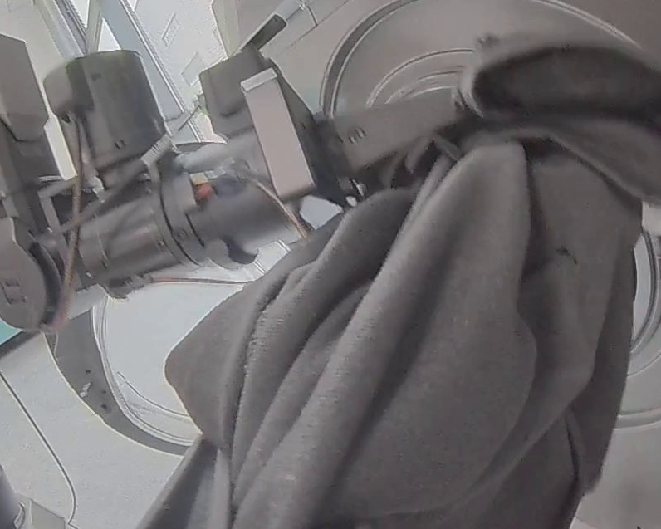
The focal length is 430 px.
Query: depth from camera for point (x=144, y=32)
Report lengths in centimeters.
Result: 232
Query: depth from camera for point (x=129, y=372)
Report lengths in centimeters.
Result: 54
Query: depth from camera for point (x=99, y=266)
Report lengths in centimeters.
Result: 20
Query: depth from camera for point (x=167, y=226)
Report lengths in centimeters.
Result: 19
